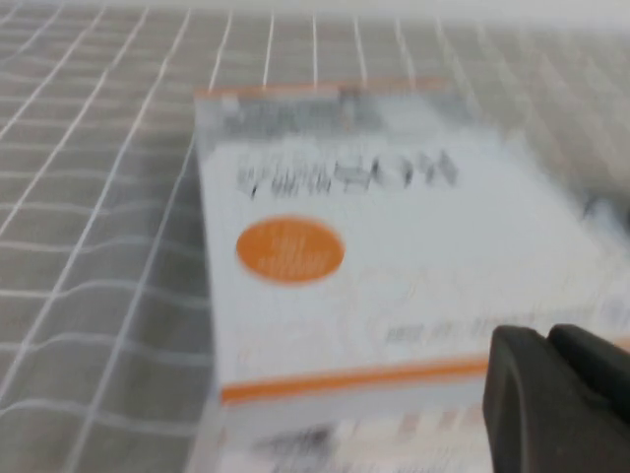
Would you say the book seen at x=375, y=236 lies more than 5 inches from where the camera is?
Yes.
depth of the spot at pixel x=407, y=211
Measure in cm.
31.1 centimeters.
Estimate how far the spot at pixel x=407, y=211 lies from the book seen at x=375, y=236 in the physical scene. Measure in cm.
3.0 centimeters.
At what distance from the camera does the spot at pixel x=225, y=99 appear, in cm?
40.6 centimeters.
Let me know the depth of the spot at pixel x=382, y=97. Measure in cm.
41.9 centimeters.
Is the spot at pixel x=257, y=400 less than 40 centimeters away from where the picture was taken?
Yes.
